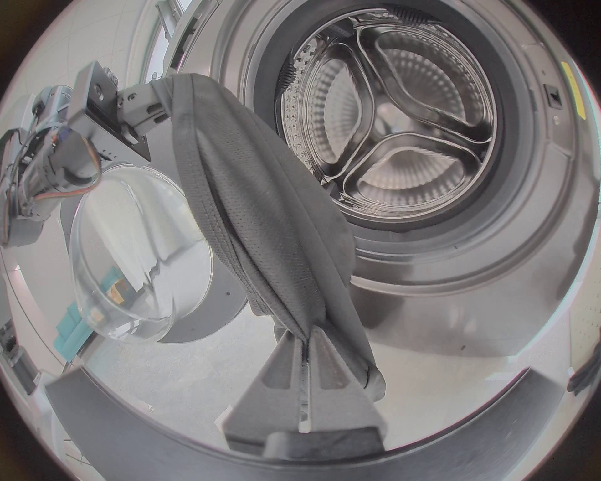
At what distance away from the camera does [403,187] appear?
380 mm

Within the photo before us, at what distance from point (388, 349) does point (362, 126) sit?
1.821 feet

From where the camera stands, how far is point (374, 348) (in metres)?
0.348

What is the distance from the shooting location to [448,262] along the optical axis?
15.2 cm

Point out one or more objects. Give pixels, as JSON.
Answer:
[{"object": "cloth", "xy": [268, 232]}]

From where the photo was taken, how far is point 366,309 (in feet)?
0.938

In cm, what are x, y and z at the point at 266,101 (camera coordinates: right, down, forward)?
(-4.7, -18.8, 17.6)

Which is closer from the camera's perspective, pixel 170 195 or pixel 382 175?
pixel 170 195

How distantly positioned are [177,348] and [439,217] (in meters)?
1.078

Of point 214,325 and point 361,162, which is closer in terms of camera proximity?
point 214,325

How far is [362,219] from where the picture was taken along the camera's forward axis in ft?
0.827

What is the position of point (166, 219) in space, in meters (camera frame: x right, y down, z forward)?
(-0.206, -0.032, 0.206)

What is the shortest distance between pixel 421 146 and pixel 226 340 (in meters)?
0.902

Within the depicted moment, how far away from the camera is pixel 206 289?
0.836 feet

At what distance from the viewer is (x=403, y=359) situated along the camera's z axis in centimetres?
28.8

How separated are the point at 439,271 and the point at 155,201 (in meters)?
0.407

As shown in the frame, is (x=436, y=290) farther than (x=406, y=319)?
No

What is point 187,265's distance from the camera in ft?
0.764
